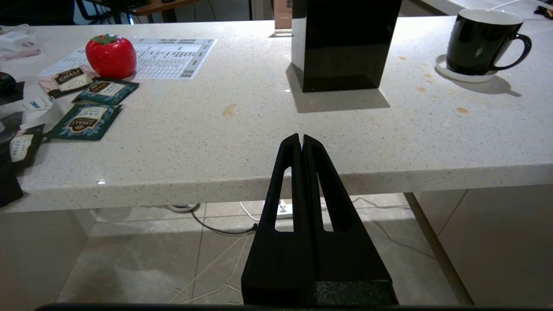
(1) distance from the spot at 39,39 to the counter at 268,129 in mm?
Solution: Straight line: 710 millimetres.
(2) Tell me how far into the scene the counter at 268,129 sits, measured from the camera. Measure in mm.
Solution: The counter at 268,129 sits about 407 millimetres away.
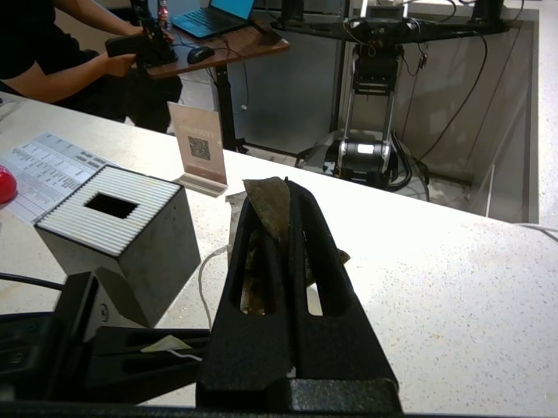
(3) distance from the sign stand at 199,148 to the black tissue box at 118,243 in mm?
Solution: Straight line: 307 millimetres.
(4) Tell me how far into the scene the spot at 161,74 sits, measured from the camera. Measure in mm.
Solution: The spot at 161,74 sits about 1284 millimetres away.
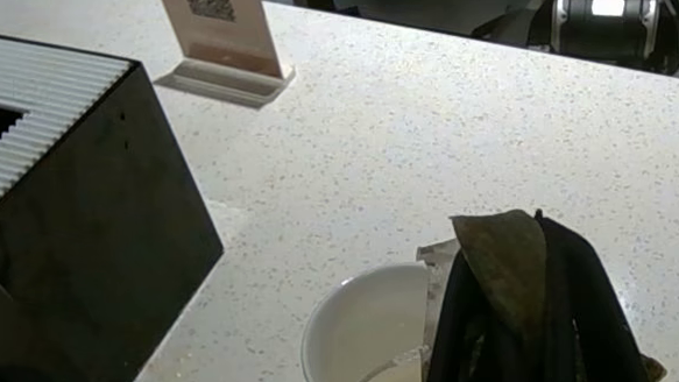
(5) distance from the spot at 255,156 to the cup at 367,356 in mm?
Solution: Straight line: 291 millimetres.
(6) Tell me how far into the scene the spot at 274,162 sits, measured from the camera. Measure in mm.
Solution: The spot at 274,162 sits about 588 millimetres away.
